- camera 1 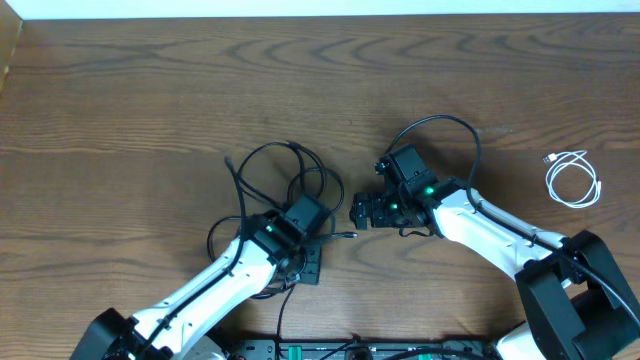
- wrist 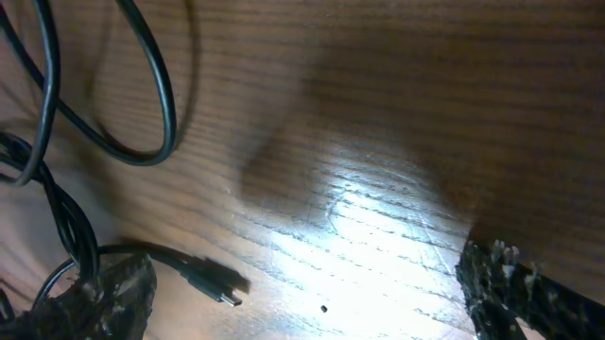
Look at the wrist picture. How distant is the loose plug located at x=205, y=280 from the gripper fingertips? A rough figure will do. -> 7 centimeters.
